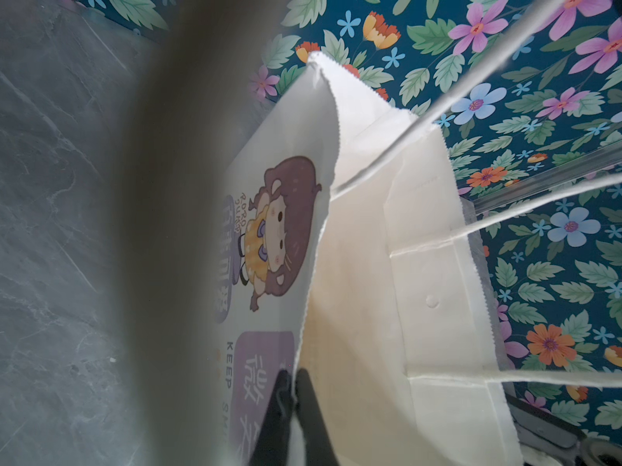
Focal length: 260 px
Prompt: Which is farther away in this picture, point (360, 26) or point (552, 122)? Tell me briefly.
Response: Point (552, 122) is more distant.

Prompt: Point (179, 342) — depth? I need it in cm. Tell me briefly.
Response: Maybe 29.0 centimetres.

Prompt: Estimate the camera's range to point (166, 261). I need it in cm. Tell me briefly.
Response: Point (166, 261) sits about 30.7 centimetres away.

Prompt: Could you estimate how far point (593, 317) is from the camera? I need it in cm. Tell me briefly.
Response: That's 59.7 centimetres.

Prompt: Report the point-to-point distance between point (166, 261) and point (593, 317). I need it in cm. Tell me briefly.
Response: About 85.4 centimetres.

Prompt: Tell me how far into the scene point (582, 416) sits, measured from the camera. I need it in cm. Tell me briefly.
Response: Around 57.9 centimetres.

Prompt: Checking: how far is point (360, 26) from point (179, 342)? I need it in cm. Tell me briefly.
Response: Approximately 46.7 centimetres.

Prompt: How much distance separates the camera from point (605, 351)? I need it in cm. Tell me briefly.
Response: Roughly 57.4 centimetres.

